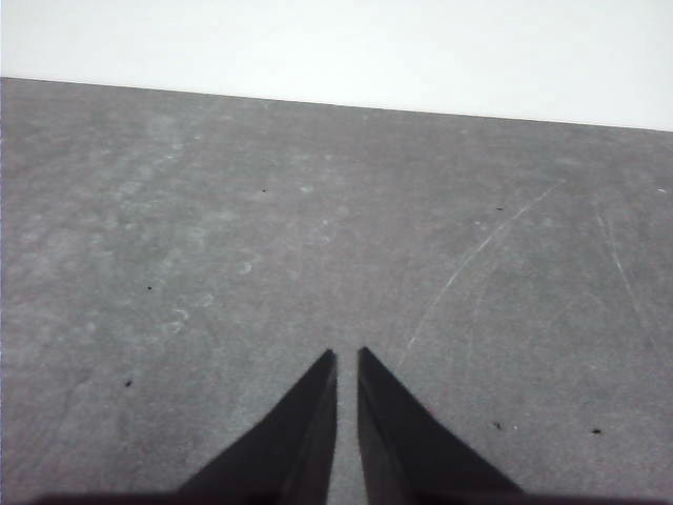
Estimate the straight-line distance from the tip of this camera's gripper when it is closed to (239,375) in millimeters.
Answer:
163

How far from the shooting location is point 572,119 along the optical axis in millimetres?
727

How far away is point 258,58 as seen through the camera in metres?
0.69

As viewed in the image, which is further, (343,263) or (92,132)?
(92,132)

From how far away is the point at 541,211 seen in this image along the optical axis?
1.557 feet

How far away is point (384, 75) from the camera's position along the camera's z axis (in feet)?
2.30

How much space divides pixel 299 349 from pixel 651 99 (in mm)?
698

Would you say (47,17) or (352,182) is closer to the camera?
(352,182)

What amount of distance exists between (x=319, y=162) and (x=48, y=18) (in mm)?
473

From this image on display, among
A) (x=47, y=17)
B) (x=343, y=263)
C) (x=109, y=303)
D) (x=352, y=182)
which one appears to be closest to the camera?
(x=109, y=303)

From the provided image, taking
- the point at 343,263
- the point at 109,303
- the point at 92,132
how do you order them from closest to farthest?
the point at 109,303 < the point at 343,263 < the point at 92,132

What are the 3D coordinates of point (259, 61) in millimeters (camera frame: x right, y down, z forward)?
(-125, -277, 696)

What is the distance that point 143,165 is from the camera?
0.49 metres

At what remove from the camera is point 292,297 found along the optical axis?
332mm

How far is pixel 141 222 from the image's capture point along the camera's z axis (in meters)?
0.40

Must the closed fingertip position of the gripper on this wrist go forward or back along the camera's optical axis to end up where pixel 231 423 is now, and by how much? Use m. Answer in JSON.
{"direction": "forward", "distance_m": 0.119}

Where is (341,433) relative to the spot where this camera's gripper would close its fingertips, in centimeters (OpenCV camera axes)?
(-0.3, 6.4, 11.9)

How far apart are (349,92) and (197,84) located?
229 mm

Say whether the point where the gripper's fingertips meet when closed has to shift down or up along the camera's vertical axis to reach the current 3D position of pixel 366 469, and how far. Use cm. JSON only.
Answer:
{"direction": "down", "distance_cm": 1.9}

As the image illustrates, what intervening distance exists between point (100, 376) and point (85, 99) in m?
0.53

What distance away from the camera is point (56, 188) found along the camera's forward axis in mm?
436

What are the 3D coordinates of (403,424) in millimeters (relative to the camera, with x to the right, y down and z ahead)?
(10, 31, 84)

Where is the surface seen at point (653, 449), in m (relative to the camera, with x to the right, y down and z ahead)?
(0.163, 0.105, 0.250)

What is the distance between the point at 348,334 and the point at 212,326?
0.283ft

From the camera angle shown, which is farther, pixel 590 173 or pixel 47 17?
pixel 47 17

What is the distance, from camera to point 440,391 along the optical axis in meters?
0.27

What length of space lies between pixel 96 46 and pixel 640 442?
0.79 meters
